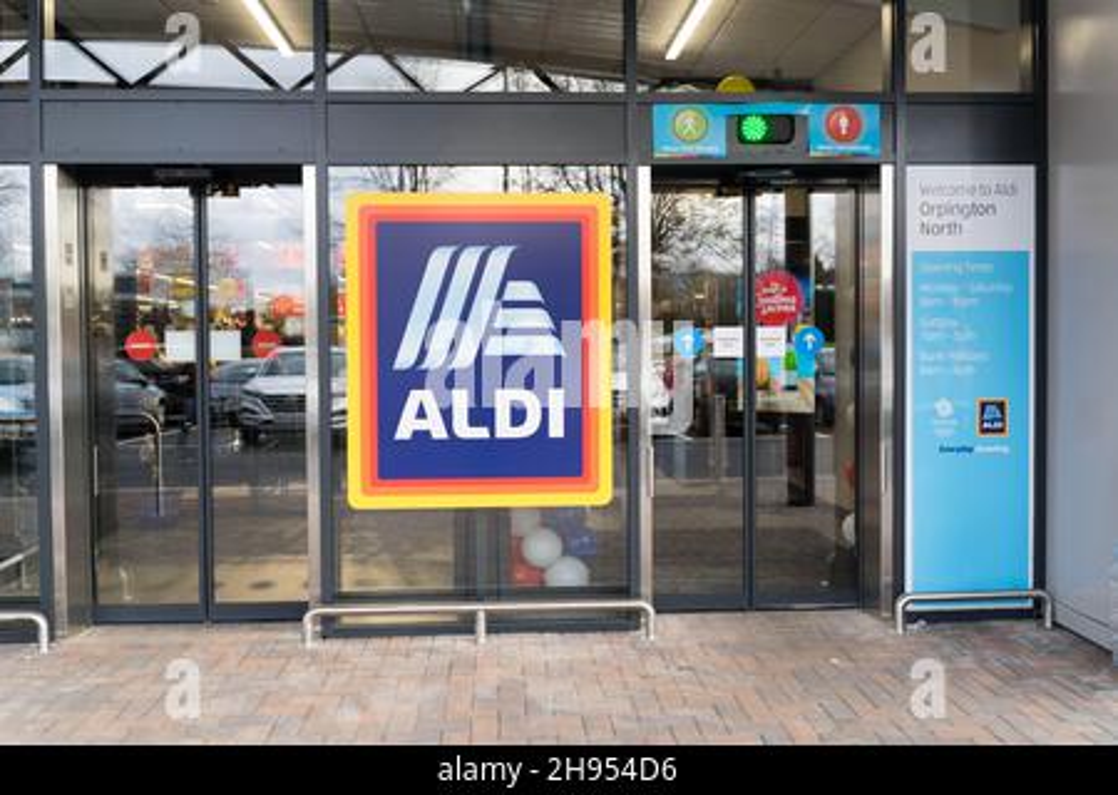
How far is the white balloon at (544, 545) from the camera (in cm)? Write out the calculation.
Endpoints: (542, 526), (542, 569)
Actual size ≈ 25.1 cm
Size in pixels = 569 - 526 = 43 px
Focal length ≈ 1070 px
Depth = focal length * actual size / size in pixels = 1070 * 25.1 / 43 = 624.6 cm
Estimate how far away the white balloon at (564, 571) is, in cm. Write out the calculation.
Endpoints: (544, 572), (590, 572)
Actual size ≈ 26.6 cm
Size in pixels = 590 - 544 = 46 px
Depth = focal length * actual size / size in pixels = 1070 * 26.6 / 46 = 618.7 cm
